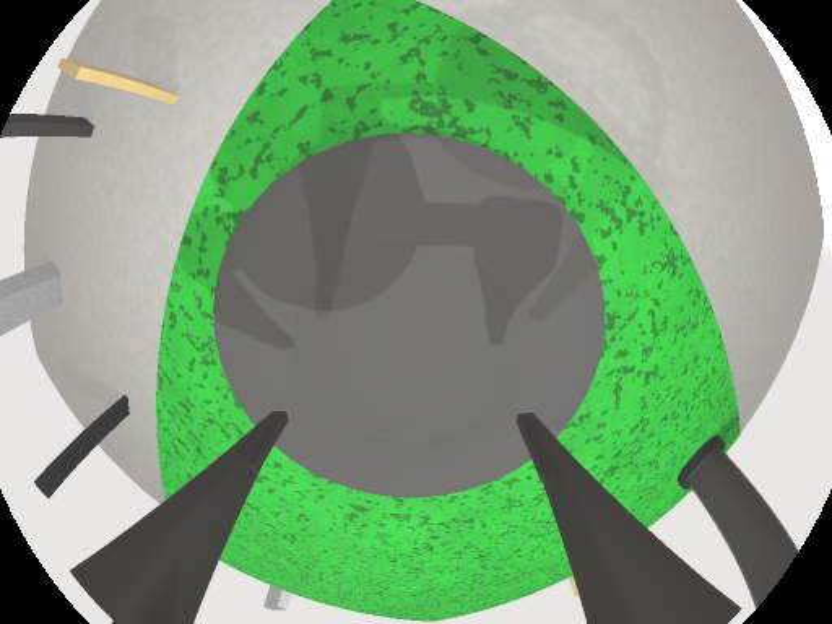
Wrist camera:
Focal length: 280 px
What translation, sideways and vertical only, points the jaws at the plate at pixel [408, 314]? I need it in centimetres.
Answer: Jog 0.3 cm to the right and 3.4 cm up.
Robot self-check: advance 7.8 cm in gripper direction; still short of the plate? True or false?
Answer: false
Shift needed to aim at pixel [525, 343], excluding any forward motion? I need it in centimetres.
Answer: Translate 6.6 cm to the right and 1.7 cm up.
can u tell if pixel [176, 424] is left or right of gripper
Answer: Going by the photo, left.
